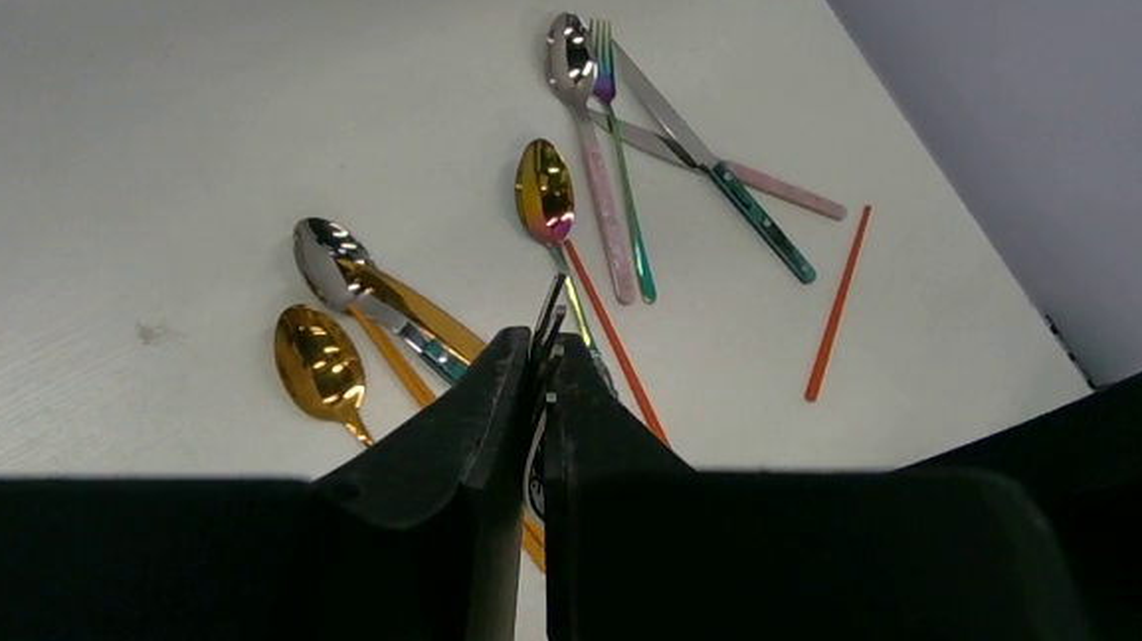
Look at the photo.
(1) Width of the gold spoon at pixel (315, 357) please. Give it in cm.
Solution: around 3.9 centimeters
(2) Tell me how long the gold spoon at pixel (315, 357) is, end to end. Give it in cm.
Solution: around 7.9 centimeters
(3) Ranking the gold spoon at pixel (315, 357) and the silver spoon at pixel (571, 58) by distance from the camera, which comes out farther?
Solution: the silver spoon
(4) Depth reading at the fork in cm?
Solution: around 57.9 centimeters
